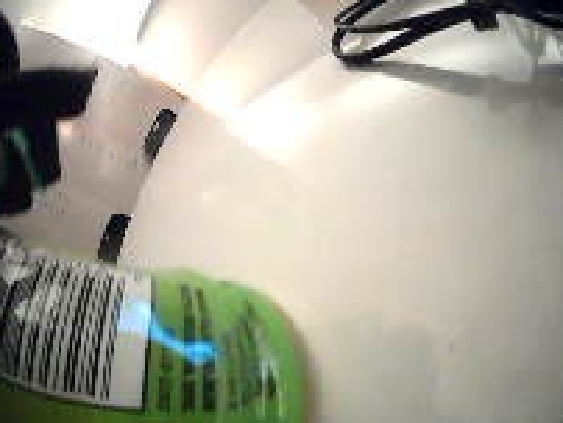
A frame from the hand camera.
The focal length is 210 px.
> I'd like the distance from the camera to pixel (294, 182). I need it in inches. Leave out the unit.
2.6
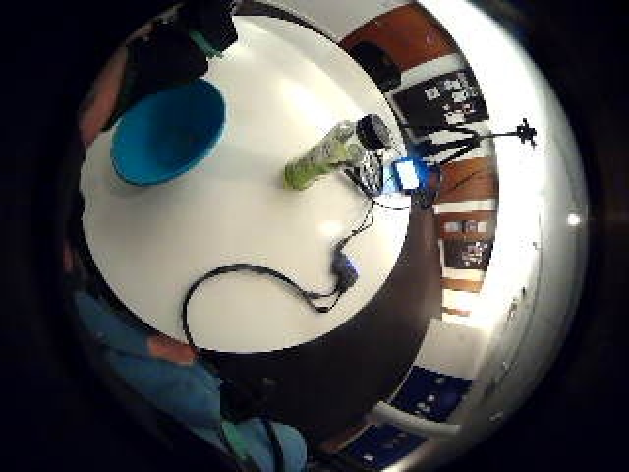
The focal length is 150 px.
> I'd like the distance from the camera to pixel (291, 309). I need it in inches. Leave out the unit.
10.3
